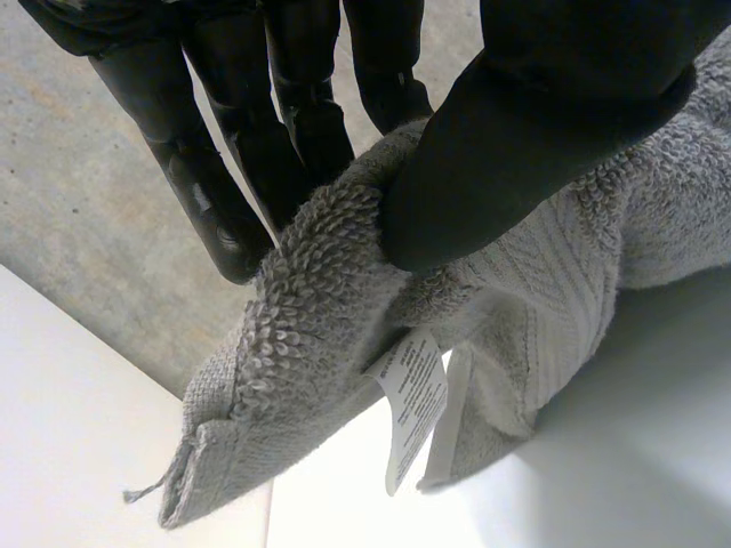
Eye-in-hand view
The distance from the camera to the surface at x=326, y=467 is 22.0 in.
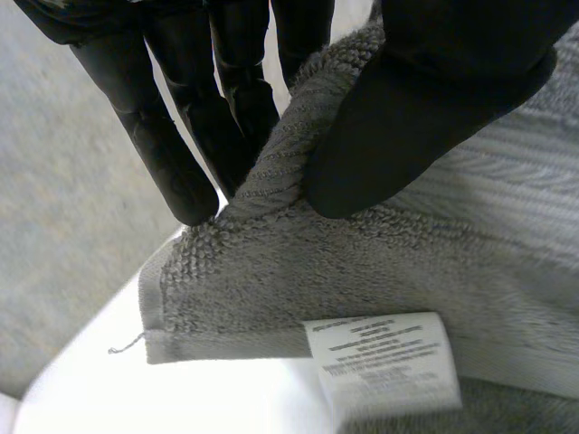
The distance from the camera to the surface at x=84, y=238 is 23.6 in.
